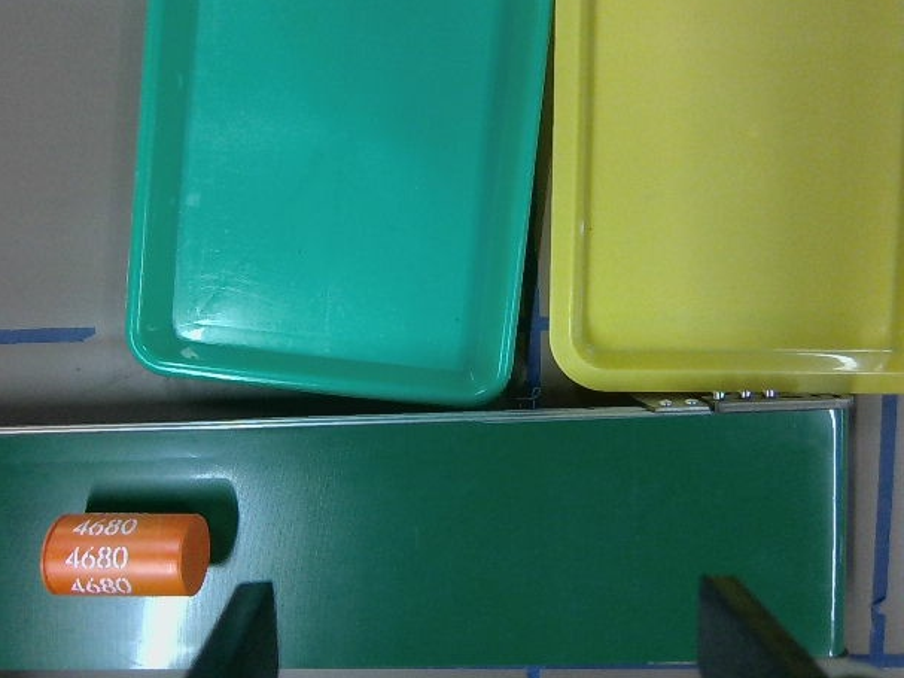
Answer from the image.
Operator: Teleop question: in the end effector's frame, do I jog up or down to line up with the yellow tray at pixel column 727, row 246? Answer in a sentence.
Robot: In the gripper's frame, the vertical direction toward the yellow tray at pixel column 727, row 246 is up.
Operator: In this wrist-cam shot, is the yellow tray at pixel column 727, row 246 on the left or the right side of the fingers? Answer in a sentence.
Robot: In the photo, the yellow tray at pixel column 727, row 246 is found to the right of the gripper.
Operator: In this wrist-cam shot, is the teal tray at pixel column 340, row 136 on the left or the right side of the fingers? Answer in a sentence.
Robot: In the photo, the teal tray at pixel column 340, row 136 is found to the left of the gripper.
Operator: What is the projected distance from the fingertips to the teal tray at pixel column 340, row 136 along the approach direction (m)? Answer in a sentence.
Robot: In the gripper's forward direction, the gap from the tips to the teal tray at pixel column 340, row 136 measures 0.317 m.
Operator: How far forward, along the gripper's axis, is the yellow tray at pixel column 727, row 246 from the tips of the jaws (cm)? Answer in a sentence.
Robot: Counting only the direction the gripper points, the yellow tray at pixel column 727, row 246 is ahead of the jaw tips by 30.5 cm.
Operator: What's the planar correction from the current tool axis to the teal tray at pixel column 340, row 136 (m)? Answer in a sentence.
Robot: To center the teal tray at pixel column 340, row 136 on the tool axis, the gripper moves 0.072 m to the left and 0.161 m up.
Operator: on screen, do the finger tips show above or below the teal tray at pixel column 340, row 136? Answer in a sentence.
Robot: The finger tips appear below the teal tray at pixel column 340, row 136 in the 2D image.
